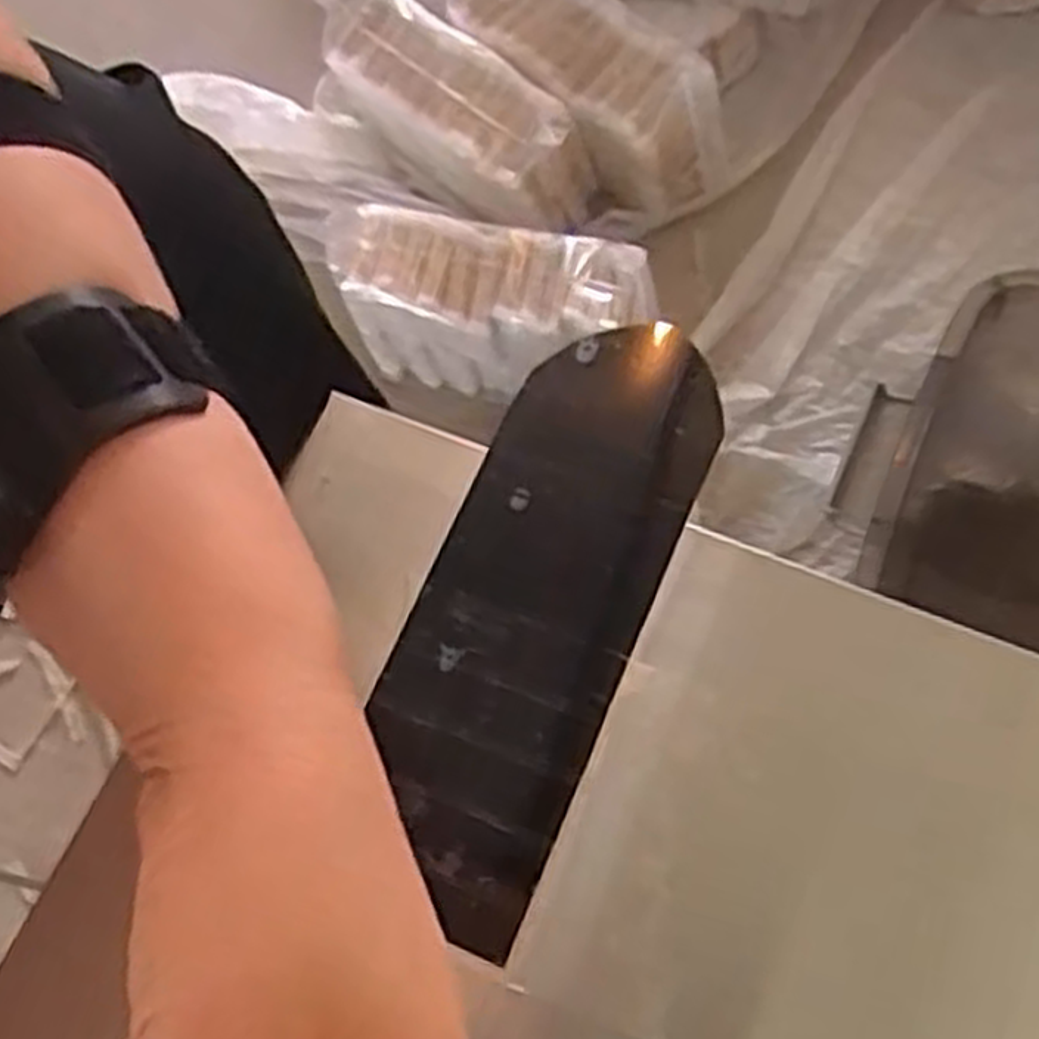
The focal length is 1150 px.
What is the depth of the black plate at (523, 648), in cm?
30.9
